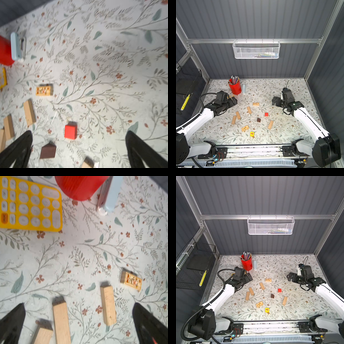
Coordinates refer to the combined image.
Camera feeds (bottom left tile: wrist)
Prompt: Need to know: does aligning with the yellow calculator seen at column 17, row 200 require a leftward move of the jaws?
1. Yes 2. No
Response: 1

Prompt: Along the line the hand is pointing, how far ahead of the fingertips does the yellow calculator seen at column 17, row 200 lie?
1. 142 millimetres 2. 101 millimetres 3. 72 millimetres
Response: 1

